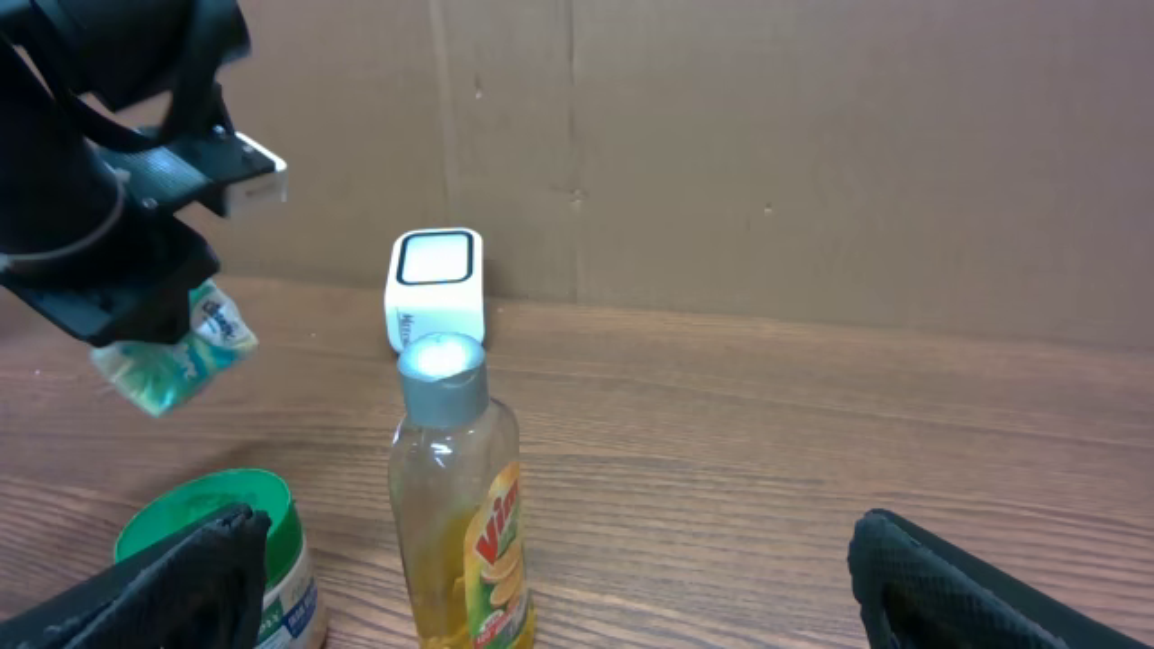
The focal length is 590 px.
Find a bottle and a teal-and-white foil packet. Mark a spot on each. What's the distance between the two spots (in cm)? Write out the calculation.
Bottle: pixel (455, 467), depth ≈ 21.1 cm
Teal-and-white foil packet: pixel (157, 372), depth ≈ 33.6 cm
Gap in the image plane ≈ 19.9 cm
Depth gap = 33.6 − 21.1 = 12.5 cm
Straight-line distance = √(gap in the image plane² + depth gap²) = √(19.9² + 12.5²) = 23.5 cm
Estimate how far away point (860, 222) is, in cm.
54.9
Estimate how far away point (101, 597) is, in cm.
6.4
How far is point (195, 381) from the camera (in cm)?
35.4
